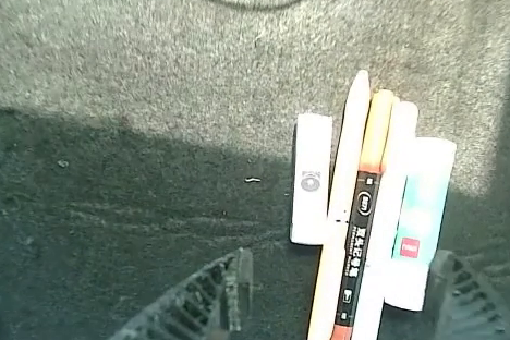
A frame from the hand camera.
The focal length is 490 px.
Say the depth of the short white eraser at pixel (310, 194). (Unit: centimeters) ~24.1 cm
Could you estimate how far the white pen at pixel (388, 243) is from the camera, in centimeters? ~23.9 cm
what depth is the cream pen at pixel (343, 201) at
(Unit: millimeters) ~242 mm
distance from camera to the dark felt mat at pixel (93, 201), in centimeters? ~24.5 cm
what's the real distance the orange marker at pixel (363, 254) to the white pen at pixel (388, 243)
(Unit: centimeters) ~1.3 cm
